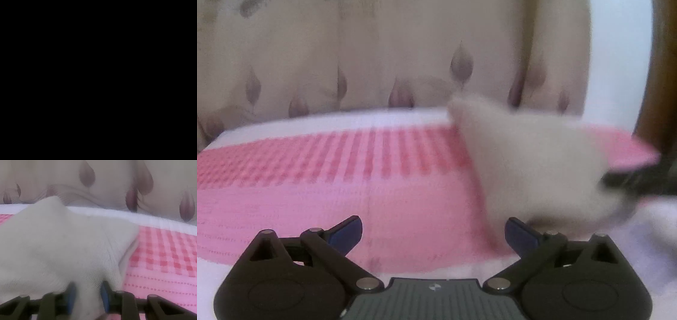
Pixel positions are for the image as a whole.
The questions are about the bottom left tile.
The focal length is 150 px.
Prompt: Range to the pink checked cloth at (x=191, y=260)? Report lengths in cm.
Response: Around 24.2 cm.

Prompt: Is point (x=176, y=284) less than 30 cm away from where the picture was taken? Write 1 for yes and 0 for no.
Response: 1

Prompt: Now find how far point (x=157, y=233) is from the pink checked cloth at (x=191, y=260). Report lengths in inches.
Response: approx 4.2 in

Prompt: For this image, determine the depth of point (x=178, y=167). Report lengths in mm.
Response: Close to 317 mm.

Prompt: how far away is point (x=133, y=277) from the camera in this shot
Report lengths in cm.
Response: Roughly 21.0 cm from the viewpoint.

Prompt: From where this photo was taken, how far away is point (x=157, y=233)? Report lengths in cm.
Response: I'd say 32.7 cm.

